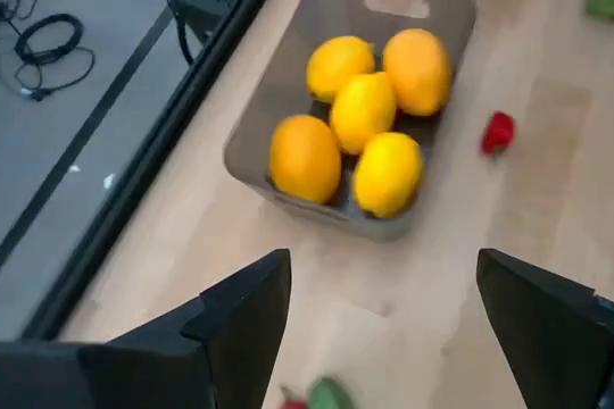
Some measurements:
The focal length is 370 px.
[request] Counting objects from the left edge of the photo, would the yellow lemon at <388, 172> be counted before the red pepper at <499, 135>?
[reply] Yes
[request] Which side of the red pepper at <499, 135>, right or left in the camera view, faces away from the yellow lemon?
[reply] Right
